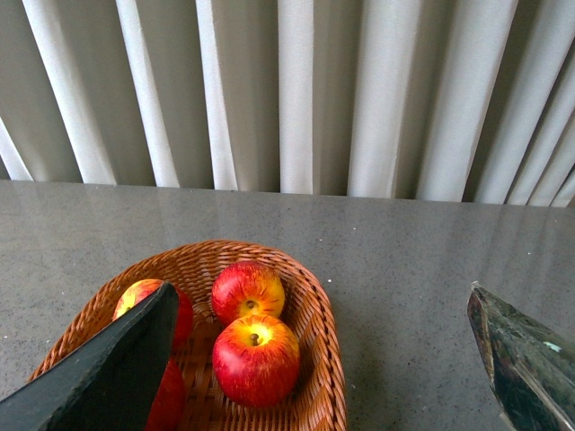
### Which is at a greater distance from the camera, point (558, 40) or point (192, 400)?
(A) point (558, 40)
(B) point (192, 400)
(A) point (558, 40)

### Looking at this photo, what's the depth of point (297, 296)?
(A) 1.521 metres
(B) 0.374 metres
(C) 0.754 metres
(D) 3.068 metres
(B) 0.374 metres

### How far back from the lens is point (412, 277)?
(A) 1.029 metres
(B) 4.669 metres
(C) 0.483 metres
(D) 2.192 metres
(C) 0.483 metres

